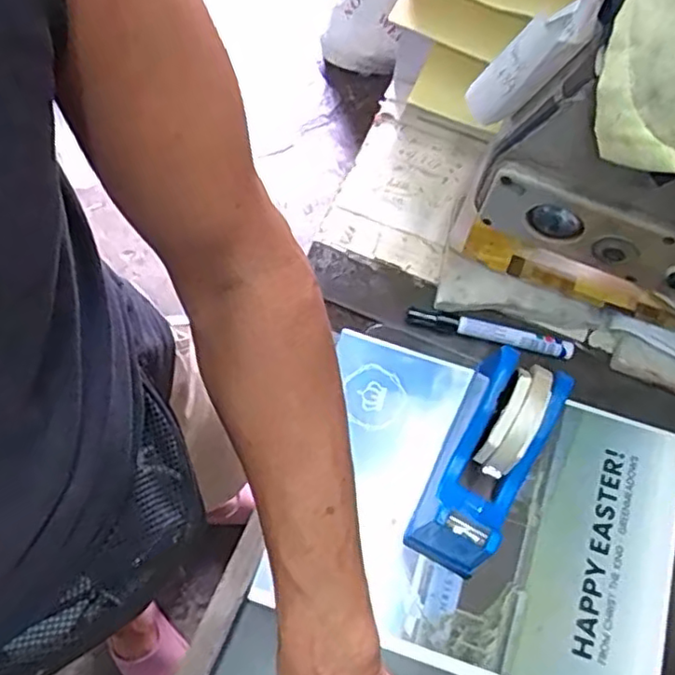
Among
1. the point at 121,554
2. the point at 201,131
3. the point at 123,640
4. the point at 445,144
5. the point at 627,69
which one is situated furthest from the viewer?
the point at 123,640

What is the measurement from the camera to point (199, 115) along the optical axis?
278 millimetres

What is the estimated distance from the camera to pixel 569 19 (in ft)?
1.312

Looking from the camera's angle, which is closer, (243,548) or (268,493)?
(268,493)

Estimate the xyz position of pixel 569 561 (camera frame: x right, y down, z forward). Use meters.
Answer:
(0.180, 0.174, 0.506)

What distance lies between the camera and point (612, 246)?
1.458 ft

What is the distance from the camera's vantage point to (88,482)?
35.5cm

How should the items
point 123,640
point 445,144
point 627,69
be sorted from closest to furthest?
point 627,69 → point 445,144 → point 123,640

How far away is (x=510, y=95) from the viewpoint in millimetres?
394

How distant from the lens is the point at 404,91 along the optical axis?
666 mm

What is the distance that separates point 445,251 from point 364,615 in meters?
0.339

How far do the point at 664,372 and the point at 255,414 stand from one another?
1.246 feet

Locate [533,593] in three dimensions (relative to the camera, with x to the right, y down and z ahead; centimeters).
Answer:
(14.9, 19.5, 49.5)

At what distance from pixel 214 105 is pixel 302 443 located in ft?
0.579

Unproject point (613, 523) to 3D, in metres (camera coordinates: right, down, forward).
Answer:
(0.219, 0.148, 0.518)

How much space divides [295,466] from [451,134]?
0.434 m

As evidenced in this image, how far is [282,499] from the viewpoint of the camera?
0.359 meters

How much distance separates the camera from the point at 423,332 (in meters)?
0.577

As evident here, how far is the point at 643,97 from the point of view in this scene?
1.086 ft

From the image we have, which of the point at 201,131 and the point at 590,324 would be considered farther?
the point at 590,324

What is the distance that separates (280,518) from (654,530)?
1.087 feet

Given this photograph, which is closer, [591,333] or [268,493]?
[268,493]
